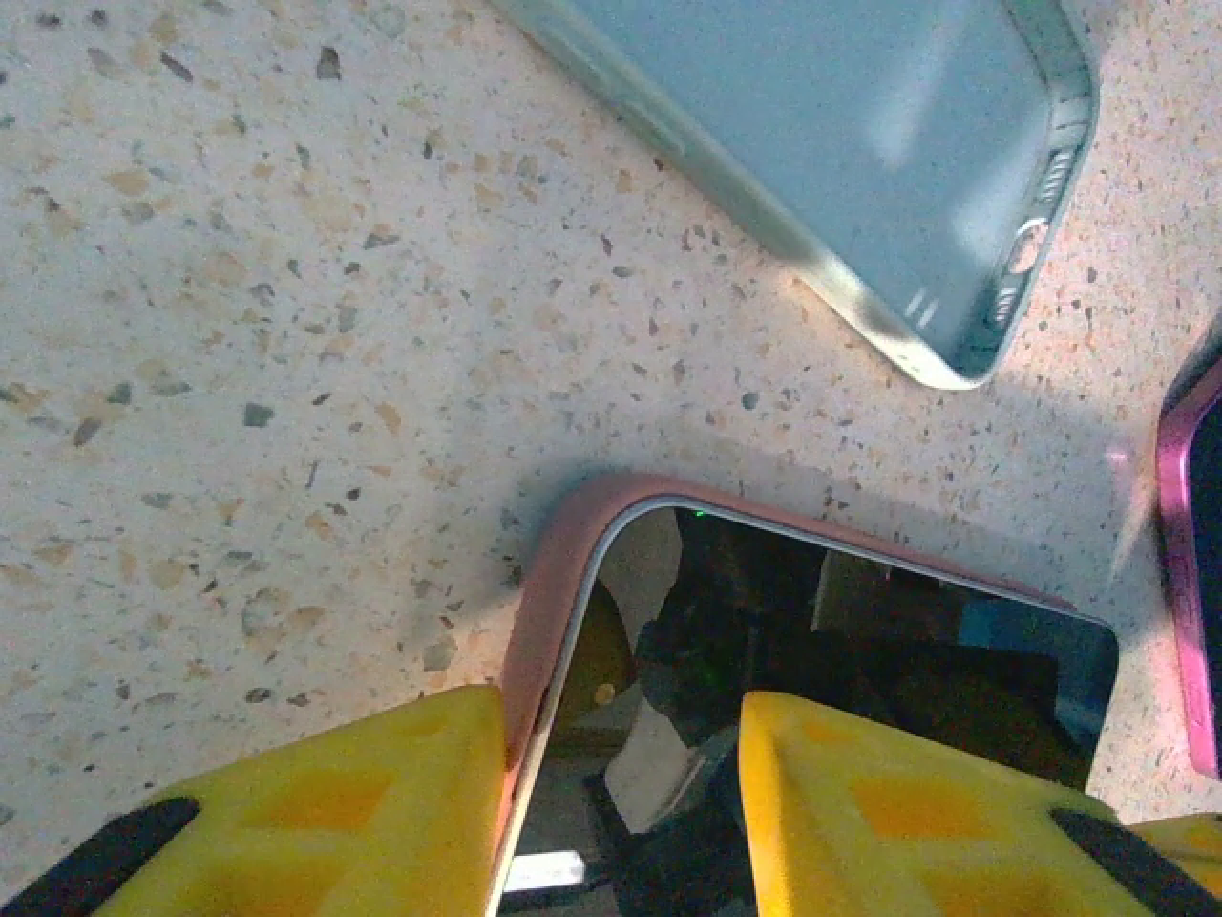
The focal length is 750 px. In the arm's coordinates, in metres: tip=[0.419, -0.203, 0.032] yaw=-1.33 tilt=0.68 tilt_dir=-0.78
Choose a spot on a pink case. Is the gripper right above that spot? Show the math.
Pink case: pixel (545, 593)
Spot straight below the gripper: (603, 718)
Error right in the image ≈ -0.004 m
Error up in the image ≈ 0.016 m
Image right, in the arm's axes = (cos(yaw), sin(yaw)) = (cos(-1.33), sin(-1.33)) = (0.238, -0.971)
Image up, in the arm's axes = (-sin(yaw), cos(yaw)) = (0.971, 0.238)
Move = error right * image right + error up * image up = -0.004 * (0.238, -0.971) + 0.016 * (0.971, 0.238) = (0.015, 0.008) m
New position = tip + move = (0.419, -0.203) + (0.015, 0.008) = (0.434, -0.195) m
Distance to move = sqrt(0.015^2 + 0.008^2) = 0.017 m
Lined up (within 0.02 m)? 0.017 < 0.02, so yes
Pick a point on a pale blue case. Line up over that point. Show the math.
Pale blue case: pixel (860, 153)
Spot straight below the gripper: (603, 718)
Error right in the image ≈ 0.059 m
Error up in the image ≈ 0.080 m
Image right, in the arm's axes = (cos(yaw), sin(yaw)) = (cos(-1.33), sin(-1.33)) = (0.238, -0.971)
Image up, in the arm's axes = (-sin(yaw), cos(yaw)) = (0.971, 0.238)
Move = error right * image right + error up * image up = 0.059 * (0.238, -0.971) + 0.080 * (0.971, 0.238) = (0.092, -0.038) m
New position = tip + move = (0.419, -0.203) + (0.092, -0.038) = (0.511, -0.241) m
Distance to move = sqrt(0.092^2 + (-0.038)^2) = 0.100 m
Lined up to begin with (within 0.02 m)? 0.100 >= 0.02, so no
